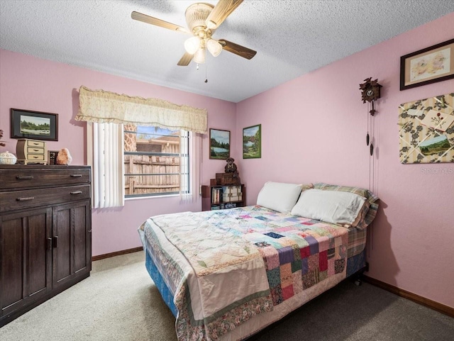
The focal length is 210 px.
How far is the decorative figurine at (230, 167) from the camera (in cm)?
393.6
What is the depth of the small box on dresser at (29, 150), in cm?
209.2
